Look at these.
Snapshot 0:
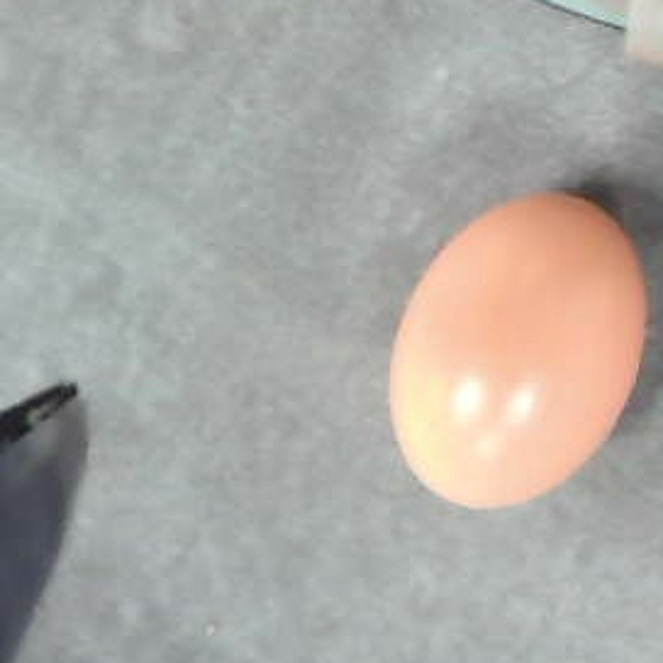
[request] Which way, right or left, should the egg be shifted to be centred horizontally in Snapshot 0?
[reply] left
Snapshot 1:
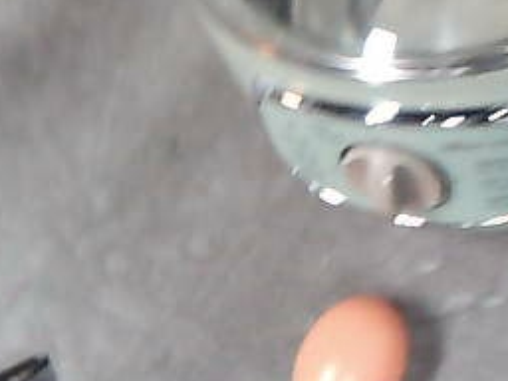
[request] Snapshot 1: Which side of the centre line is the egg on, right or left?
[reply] right
